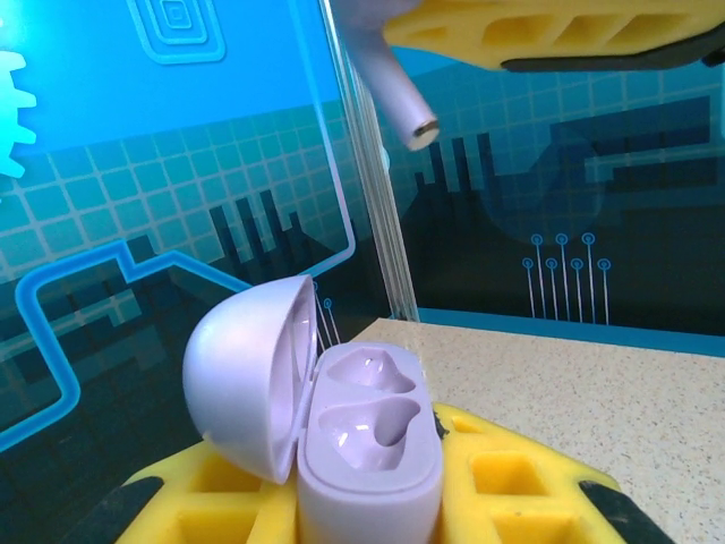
(1) How far is the lavender charging case at (363, 442) from me, looking through this camera?
Solution: 0.067m.
(2) Estimate depth: the held earbud at (399, 96).
Solution: 0.063m.
(3) Distance of pixel (500, 405) from the lens?
Solution: 0.532m.
(4) Which is at less depth: pixel (642, 393) or pixel (211, 151)?
Solution: Pixel (642, 393).
(5) Camera distance of pixel (683, 409)?
Solution: 0.455m.
